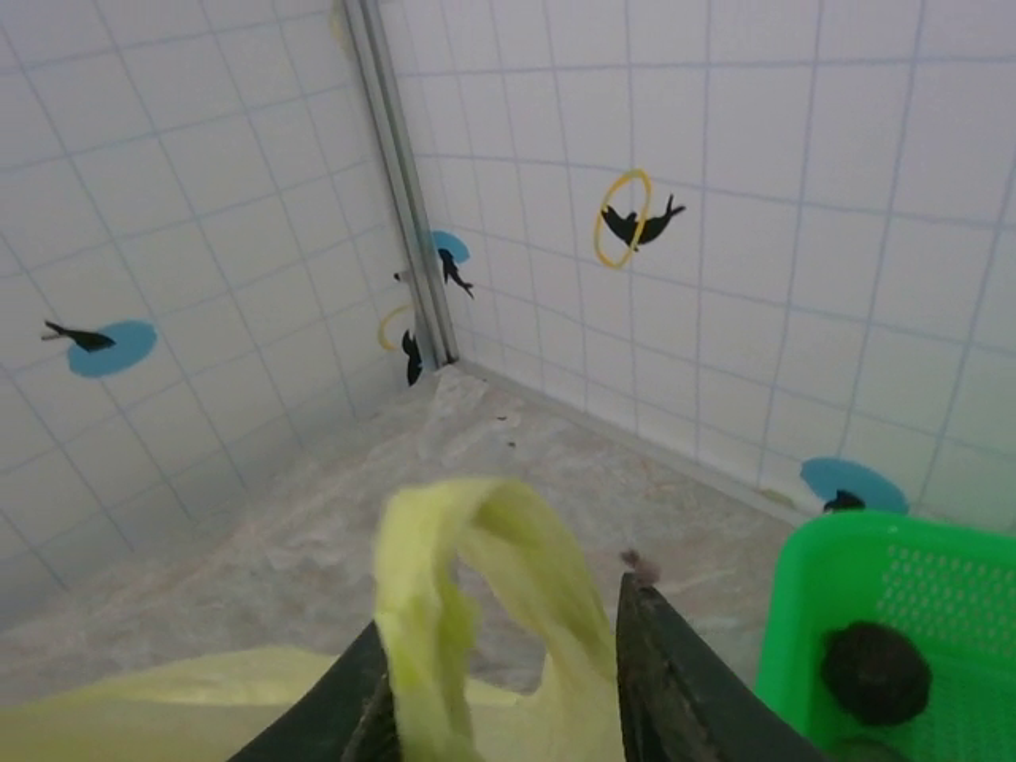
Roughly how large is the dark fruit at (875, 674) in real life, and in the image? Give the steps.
True span ≈ 6.0 cm
Opposite edges: (842, 709), (909, 641)
Span in the image = √((909 - 842)² + (709 - 641)²) = 95 px
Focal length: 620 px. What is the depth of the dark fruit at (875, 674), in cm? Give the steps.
Depth = focal length · true span / span in the image = 620 · 6.0 / 95 = 39.2 cm
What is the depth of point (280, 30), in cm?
64.7
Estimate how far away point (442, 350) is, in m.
0.914
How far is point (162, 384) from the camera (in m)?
0.679
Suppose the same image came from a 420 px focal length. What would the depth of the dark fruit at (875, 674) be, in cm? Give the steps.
Depth = focal length · true span / span in the image = 420 · 6.0 / 95 = 26.5 cm
